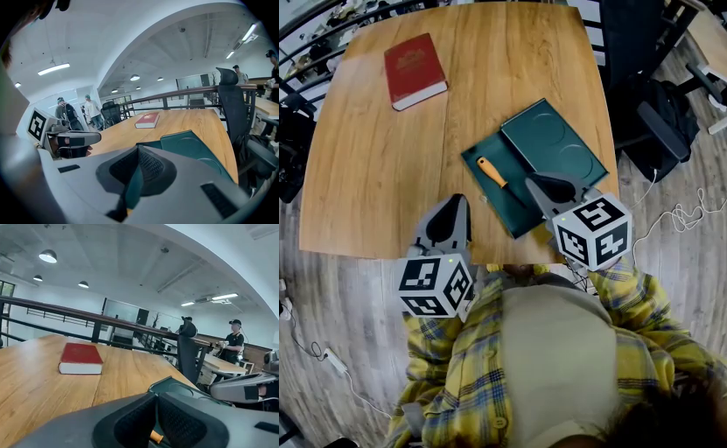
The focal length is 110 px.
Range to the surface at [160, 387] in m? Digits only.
0.32
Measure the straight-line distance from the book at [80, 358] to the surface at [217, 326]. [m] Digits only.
5.70
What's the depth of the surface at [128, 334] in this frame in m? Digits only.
5.88
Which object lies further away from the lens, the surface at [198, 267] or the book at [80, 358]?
surface at [198, 267]
